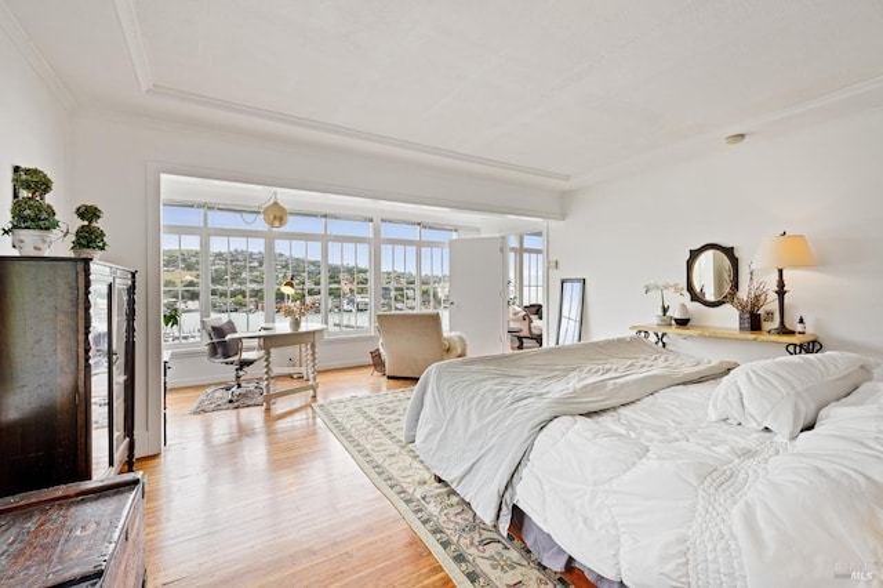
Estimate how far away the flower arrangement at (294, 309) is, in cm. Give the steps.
Edges: (280, 308), (311, 309)
Physical span ~ 35.1 cm
Apparent span = sqrt((311 - 280)**2 + (309 - 308)**2) = 31 px
Focal length ~ 390 px
Depth = focal length * physical span / apparent span = 390 * 35.1 / 31 = 441.6 cm
